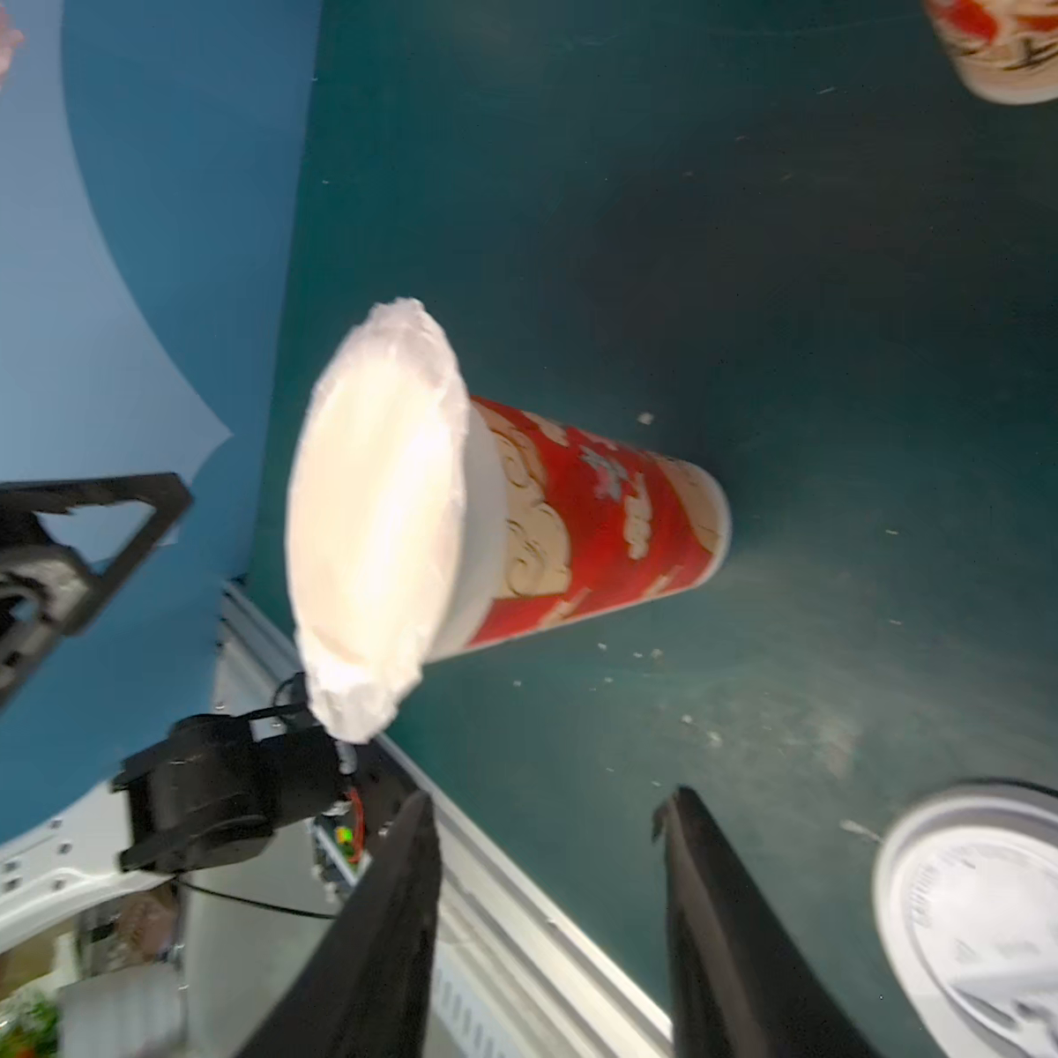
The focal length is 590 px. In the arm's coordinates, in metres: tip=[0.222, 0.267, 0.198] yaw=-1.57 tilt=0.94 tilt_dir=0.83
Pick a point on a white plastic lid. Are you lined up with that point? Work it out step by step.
White plastic lid: at (1052, 949)
Spot straight below the gripper: (891, 691)
Offset right in the picture ≈ 0.043 m
Offset up in the picture ≈ -0.068 m
Picture right, in the arm's axes = (cos(yaw), sin(yaw)) = (cos(-1.57), sin(-1.57)) = (0.001, -1.000)
Picture up, in the arm's axes = (-sin(yaw), cos(yaw)) = (1.000, 0.001)
Move = offset right * picture right + offset up * picture up = 0.043 * (0.001, -1.000) + (-0.068) * (1.000, 0.001) = (-0.068, -0.043) m
New position = tip + move = (0.222, 0.267) + (-0.068, -0.043) = (0.154, 0.224) m
Length of the move = sqrt((-0.068)^2 + (-0.043)^2) = 0.080 m
Lined up (within 0.02 m)? 0.080 >= 0.02, so no
